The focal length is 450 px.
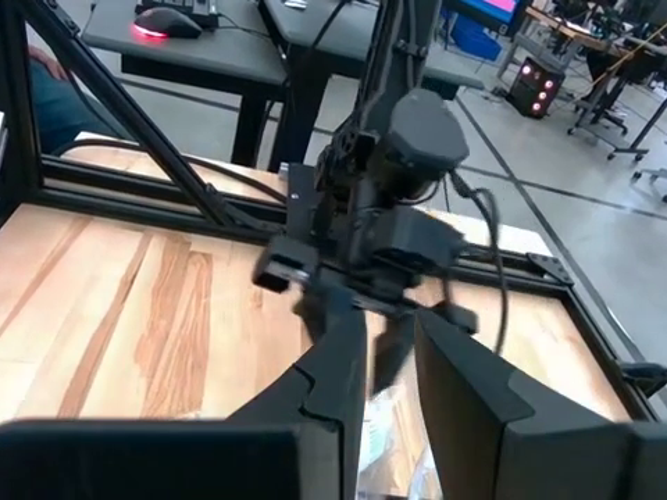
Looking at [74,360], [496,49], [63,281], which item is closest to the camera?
[74,360]

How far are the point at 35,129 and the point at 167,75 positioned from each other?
39.2 cm

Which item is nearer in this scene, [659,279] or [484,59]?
[659,279]

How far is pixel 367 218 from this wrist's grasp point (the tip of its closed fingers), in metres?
0.257

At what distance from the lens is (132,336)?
42.2cm

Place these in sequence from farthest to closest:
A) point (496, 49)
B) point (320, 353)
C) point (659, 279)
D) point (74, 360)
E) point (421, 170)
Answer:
point (496, 49) → point (659, 279) → point (74, 360) → point (421, 170) → point (320, 353)

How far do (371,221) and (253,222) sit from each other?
25.0 centimetres

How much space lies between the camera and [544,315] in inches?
24.87

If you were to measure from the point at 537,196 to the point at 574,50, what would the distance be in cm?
229.6

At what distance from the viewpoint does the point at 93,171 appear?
557 mm

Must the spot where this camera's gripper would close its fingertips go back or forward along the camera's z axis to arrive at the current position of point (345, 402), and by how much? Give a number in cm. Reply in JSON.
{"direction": "back", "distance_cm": 4.3}

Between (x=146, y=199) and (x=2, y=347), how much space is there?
241 millimetres

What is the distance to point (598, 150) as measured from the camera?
14.811 feet

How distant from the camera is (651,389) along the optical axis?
21.63 inches

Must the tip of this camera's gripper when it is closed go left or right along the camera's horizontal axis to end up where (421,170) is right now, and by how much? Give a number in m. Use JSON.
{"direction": "right", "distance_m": 0.052}

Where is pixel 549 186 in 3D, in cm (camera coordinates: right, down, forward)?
(167.8, -49.0, 344.0)

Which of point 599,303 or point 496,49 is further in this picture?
point 496,49

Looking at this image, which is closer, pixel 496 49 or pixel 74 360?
pixel 74 360

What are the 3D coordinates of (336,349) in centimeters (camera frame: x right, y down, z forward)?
(0.1, 1.8, 8.3)

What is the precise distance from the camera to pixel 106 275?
467mm

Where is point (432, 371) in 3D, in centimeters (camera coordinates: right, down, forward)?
(1.9, 2.3, 8.6)

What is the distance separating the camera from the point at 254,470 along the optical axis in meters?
0.036

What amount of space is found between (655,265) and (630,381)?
2963mm

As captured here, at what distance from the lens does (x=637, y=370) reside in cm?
54.6

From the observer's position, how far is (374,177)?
36.5cm

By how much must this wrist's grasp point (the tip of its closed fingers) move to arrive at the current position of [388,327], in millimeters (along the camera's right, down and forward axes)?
(30, 43, 250)

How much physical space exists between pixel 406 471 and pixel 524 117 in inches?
194.60
